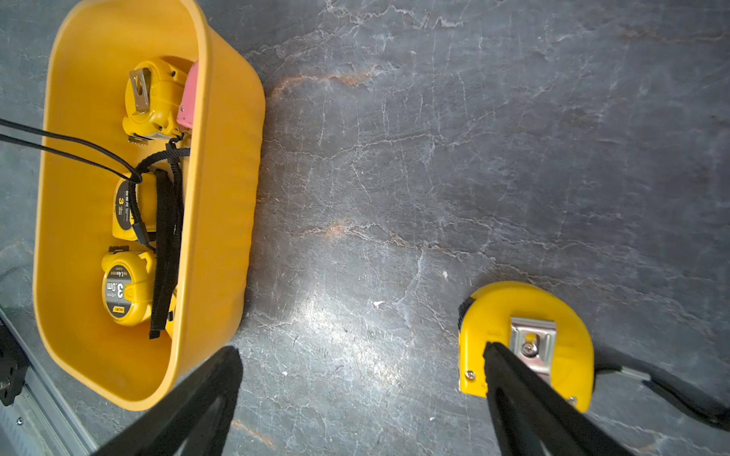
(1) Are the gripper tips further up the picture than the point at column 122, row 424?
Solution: Yes.
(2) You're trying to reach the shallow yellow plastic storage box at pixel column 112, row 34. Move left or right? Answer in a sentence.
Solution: Measured against the claw, the shallow yellow plastic storage box at pixel column 112, row 34 lies left.
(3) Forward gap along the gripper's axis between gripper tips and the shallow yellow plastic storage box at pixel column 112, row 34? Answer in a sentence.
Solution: The along-axis distance from the fingertips to the shallow yellow plastic storage box at pixel column 112, row 34 works out to 170 mm.
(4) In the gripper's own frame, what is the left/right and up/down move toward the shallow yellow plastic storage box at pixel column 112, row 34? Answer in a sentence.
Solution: The in-plane displacement from the gripper axis to the shallow yellow plastic storage box at pixel column 112, row 34 amounts to 191 mm left and 120 mm up.
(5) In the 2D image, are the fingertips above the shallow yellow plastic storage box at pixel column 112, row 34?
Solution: No.
